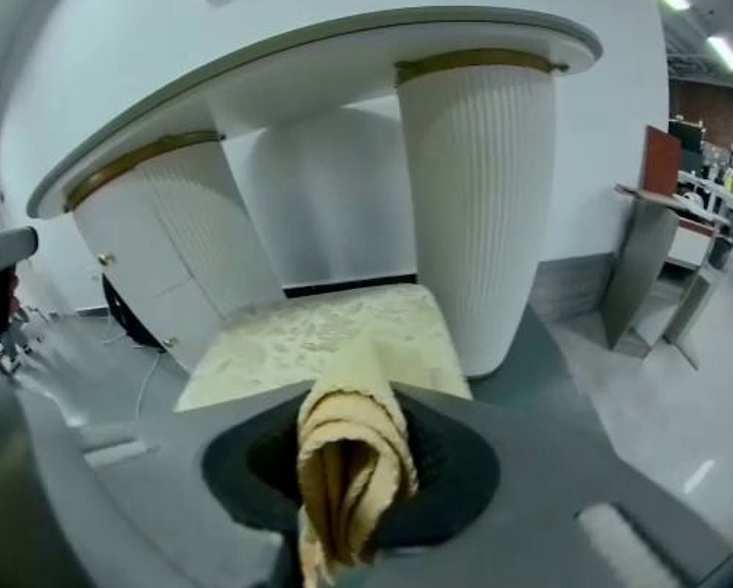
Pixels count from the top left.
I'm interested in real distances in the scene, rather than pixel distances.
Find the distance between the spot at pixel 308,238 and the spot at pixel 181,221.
20.5 inches
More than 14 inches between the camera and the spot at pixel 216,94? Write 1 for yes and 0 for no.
0
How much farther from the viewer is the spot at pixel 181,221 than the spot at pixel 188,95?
6.3 inches
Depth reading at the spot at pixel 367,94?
16.3 inches
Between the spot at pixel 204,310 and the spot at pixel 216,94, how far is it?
15.3 inches
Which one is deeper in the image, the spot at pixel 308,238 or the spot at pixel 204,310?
the spot at pixel 308,238
